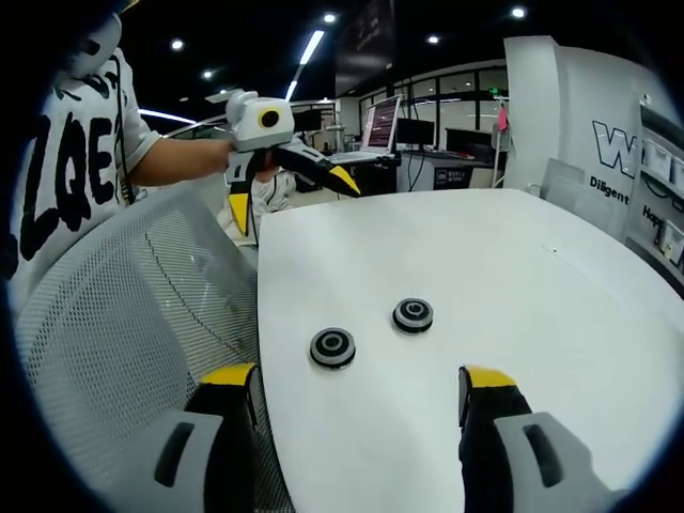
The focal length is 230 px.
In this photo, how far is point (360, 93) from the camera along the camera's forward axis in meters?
3.782

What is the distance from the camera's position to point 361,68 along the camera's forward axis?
0.592 meters

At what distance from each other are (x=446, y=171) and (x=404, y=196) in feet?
4.727

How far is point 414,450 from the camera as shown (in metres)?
0.123

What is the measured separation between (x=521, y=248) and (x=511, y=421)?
1.497 feet

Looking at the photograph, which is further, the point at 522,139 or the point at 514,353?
the point at 522,139

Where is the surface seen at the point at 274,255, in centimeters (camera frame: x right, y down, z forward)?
(-13.9, -1.1, 38.8)

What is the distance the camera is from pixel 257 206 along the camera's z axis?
0.817 metres

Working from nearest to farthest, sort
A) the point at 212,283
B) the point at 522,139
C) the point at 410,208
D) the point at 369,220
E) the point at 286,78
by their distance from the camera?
the point at 212,283 → the point at 369,220 → the point at 410,208 → the point at 522,139 → the point at 286,78

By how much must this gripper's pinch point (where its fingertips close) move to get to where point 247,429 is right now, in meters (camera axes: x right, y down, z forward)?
(-0.044, 0.001, -0.064)

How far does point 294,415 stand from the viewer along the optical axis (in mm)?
155

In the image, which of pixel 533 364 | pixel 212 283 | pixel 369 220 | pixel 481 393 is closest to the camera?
pixel 481 393

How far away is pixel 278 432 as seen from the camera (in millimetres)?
140

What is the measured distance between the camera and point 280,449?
12.6 cm

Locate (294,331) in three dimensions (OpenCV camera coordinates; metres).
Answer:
(-0.065, 0.077, 0.239)

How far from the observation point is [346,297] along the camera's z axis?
0.287 metres

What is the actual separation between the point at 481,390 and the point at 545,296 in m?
0.300

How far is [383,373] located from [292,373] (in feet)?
0.281

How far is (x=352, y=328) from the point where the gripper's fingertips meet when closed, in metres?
0.117

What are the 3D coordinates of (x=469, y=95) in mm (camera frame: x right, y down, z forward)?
(1714, -2438, 2310)

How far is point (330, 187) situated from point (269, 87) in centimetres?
443.9

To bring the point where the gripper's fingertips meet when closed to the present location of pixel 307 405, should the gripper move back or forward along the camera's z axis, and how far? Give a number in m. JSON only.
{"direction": "forward", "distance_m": 0.039}

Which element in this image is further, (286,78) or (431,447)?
(286,78)

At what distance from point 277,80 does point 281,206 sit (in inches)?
145.81

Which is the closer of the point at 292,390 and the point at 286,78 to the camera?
the point at 292,390

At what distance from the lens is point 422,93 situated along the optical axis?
9.820 ft

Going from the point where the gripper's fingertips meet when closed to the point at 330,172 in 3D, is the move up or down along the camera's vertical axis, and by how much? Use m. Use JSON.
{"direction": "up", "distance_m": 0.162}
